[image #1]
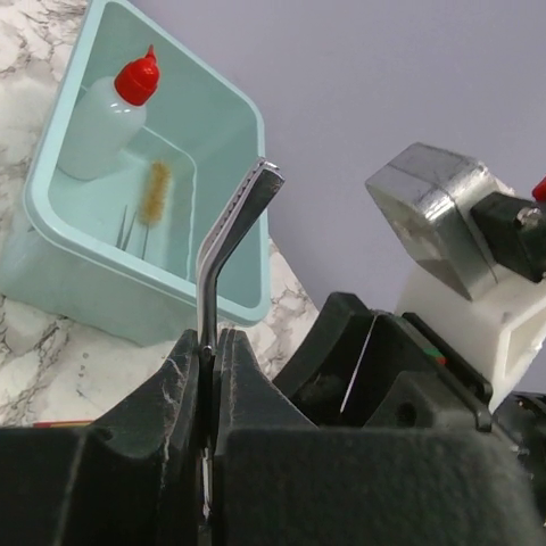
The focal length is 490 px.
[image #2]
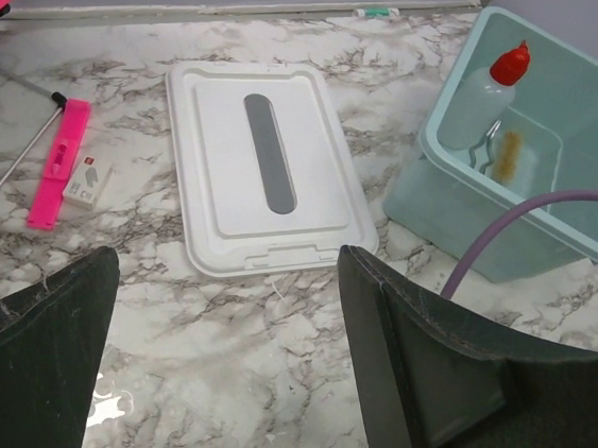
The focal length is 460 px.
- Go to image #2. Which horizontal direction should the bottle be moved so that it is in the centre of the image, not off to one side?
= left
